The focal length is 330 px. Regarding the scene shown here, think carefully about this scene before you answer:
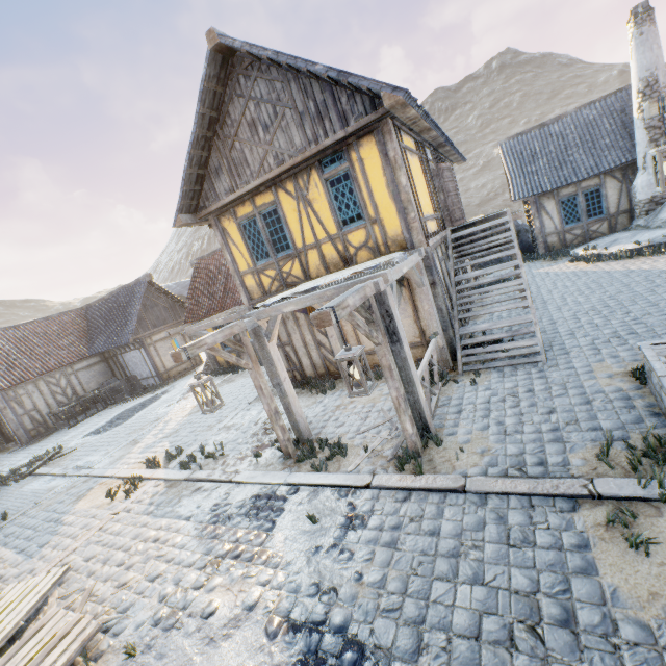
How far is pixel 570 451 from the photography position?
14.9 ft

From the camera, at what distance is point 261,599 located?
13.2 feet

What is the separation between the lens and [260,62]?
7.67 metres

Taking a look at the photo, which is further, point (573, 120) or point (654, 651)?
point (573, 120)

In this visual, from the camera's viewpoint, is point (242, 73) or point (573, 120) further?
point (573, 120)

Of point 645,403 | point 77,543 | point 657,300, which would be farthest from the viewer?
point 657,300

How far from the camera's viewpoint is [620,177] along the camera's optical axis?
46.8 feet

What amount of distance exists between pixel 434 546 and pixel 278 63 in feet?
31.0

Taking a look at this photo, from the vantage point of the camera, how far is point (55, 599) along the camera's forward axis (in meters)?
5.23

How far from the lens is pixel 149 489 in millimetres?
7691

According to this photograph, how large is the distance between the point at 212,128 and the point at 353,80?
4.23 m

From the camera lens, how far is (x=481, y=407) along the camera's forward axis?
6.24 meters

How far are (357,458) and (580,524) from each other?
3.34 meters

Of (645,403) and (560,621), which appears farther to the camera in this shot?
(645,403)

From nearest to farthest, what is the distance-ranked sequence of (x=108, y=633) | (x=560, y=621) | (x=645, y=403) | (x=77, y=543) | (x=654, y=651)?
1. (x=654, y=651)
2. (x=560, y=621)
3. (x=108, y=633)
4. (x=645, y=403)
5. (x=77, y=543)

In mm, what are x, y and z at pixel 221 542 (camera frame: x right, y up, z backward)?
(-1749, -3279, -5207)

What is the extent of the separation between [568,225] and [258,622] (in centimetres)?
1869

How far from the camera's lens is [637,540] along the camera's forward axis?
312 centimetres

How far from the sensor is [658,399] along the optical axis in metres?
4.67

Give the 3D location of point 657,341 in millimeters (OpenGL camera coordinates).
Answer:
(4776, -130, -4906)

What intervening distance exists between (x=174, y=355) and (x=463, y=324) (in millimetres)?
8259

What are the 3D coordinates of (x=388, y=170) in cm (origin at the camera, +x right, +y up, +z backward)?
(126, 370, -756)

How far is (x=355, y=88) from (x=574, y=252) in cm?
1249
